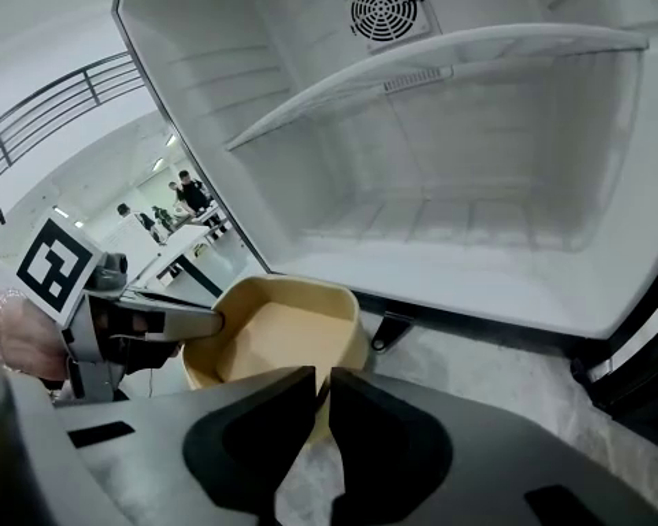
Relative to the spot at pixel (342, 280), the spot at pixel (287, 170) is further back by 2.8 inches.
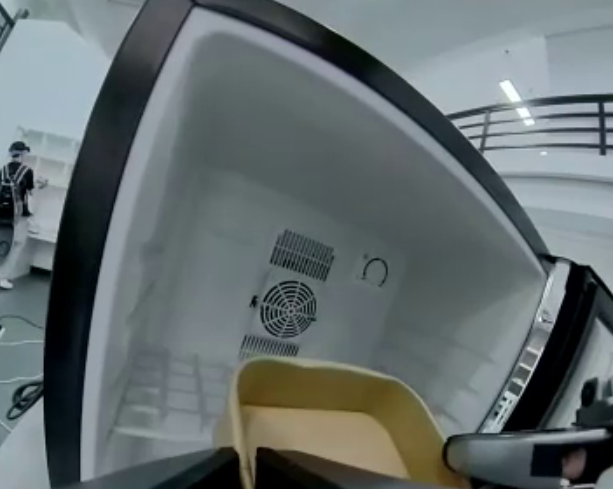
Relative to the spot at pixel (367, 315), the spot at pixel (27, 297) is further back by 53.0 inches.
